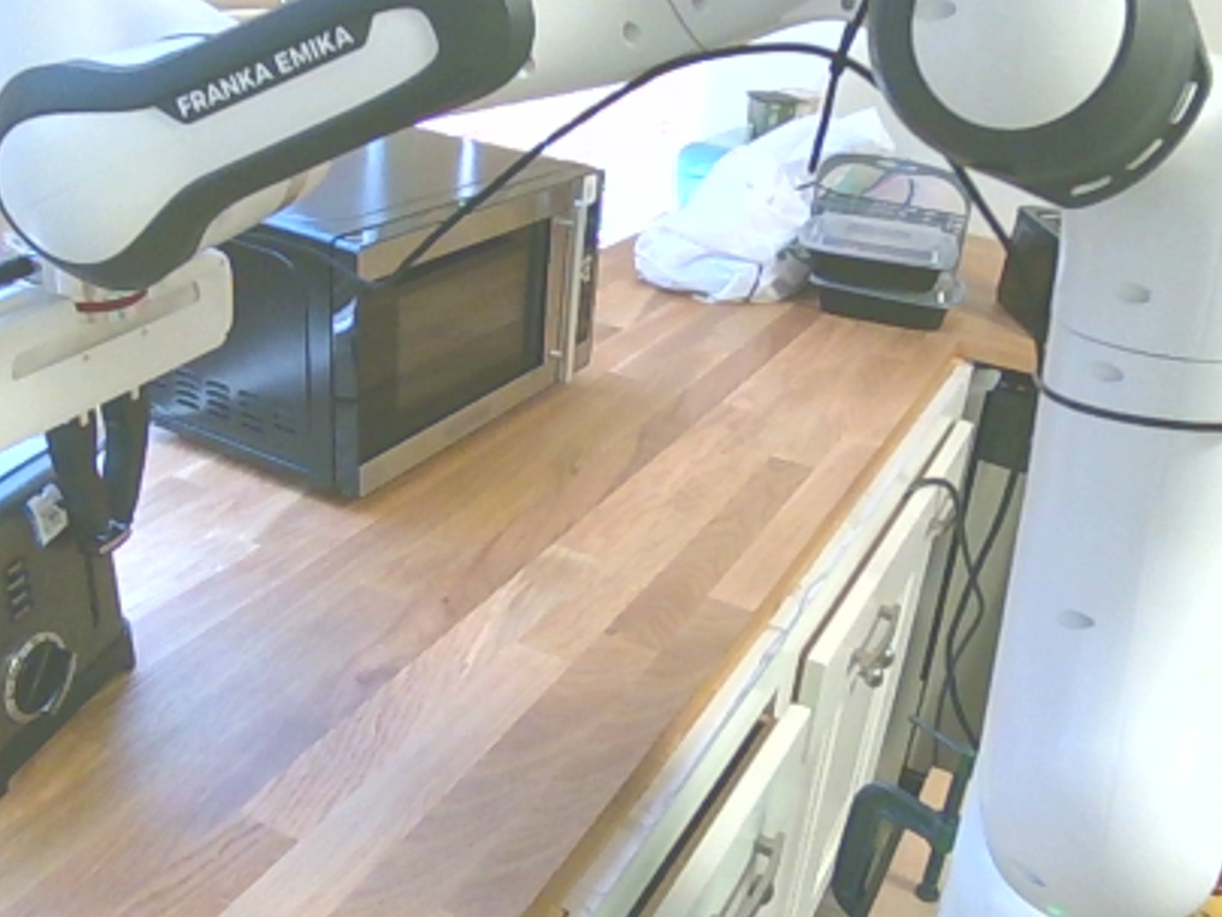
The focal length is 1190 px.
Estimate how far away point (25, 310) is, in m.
0.625
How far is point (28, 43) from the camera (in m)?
0.571
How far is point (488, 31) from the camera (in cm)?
46.3
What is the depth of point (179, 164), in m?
0.495
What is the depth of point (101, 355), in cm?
68.4
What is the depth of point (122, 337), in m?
0.695
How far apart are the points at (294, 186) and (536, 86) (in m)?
0.174
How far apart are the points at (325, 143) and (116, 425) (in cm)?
33.5
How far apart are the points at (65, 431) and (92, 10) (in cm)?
24.1
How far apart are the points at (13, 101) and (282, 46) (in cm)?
12.6
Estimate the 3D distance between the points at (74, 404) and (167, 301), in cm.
8.6
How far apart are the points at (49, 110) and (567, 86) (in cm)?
21.3
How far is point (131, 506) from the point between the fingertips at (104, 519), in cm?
1.8
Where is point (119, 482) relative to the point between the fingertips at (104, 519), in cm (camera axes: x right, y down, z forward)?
1.1, -2.3, -0.4
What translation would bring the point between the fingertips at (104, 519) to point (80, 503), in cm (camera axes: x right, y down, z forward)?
0.0, -1.1, -3.2
